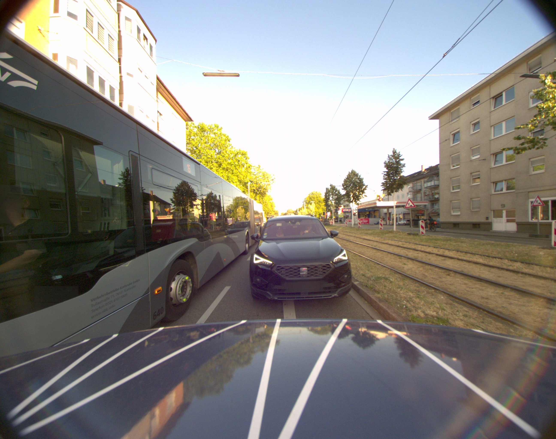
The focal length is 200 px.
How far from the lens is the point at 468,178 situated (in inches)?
828

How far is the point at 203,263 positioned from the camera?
408 centimetres

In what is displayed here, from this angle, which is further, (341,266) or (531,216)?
(531,216)

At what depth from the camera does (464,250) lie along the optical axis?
9.10 m

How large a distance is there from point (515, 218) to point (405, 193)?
140ft

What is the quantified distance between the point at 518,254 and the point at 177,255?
39.8 feet

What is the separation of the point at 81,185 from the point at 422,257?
9.78m

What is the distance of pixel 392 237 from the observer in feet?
49.2

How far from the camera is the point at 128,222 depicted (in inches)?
83.4

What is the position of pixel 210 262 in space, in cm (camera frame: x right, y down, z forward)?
(-157, 94, 445)

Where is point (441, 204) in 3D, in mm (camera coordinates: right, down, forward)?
(20448, -2149, 24612)

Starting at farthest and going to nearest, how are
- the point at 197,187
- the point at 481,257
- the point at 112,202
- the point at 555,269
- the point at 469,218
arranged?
the point at 469,218 → the point at 481,257 → the point at 555,269 → the point at 197,187 → the point at 112,202

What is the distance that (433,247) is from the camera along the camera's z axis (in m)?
10.4

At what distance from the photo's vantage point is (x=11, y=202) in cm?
126

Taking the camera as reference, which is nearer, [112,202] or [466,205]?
[112,202]

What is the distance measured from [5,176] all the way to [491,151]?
29.0 meters

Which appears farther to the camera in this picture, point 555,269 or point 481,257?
point 481,257

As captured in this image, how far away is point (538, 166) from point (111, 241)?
1043 inches

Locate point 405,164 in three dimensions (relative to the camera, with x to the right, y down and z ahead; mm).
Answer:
(10689, -4806, 16542)

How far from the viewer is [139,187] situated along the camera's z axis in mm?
2321

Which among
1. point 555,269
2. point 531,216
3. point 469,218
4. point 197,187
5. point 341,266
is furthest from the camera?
point 469,218

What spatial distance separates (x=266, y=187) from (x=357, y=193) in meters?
26.9

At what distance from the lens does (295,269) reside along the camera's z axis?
2.94 metres
